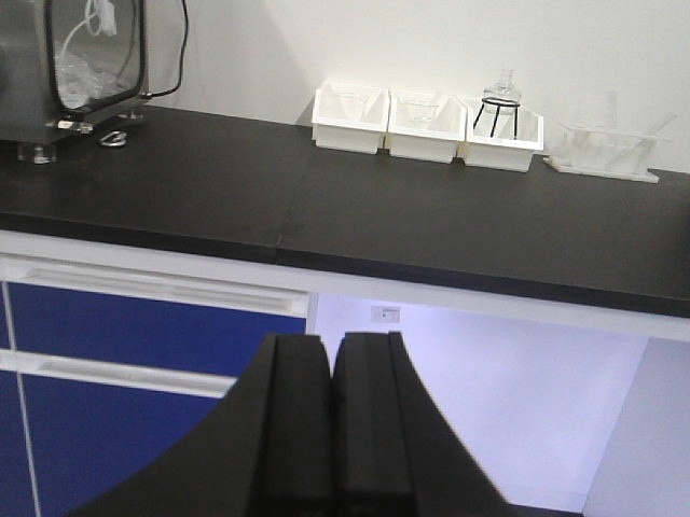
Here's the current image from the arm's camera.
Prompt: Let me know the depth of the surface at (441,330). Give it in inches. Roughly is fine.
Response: Depth: 43 in.

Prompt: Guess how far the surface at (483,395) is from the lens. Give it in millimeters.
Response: Its depth is about 1144 mm.

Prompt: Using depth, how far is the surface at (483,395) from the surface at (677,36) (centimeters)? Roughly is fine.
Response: They're about 89 cm apart.

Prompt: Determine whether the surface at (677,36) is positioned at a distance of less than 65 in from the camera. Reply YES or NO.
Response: YES.

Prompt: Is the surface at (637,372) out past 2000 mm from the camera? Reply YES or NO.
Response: NO.

